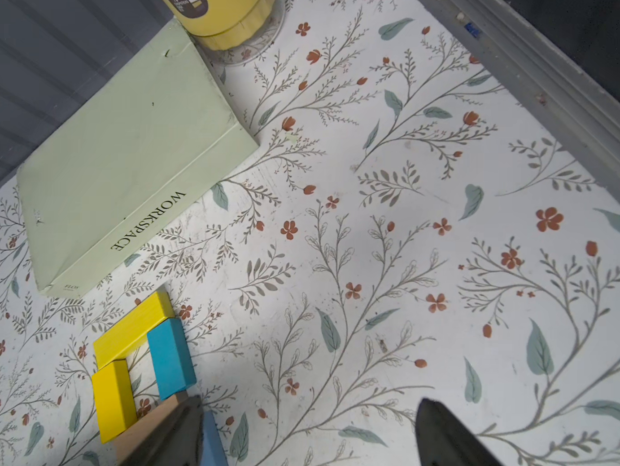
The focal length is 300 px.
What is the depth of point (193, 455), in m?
0.084
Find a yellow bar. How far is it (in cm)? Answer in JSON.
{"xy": [124, 337], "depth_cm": 29.8}
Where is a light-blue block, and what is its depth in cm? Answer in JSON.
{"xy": [166, 337], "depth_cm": 28.1}
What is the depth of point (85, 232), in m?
0.314
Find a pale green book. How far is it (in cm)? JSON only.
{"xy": [154, 139], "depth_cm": 31.1}
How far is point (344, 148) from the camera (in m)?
0.280
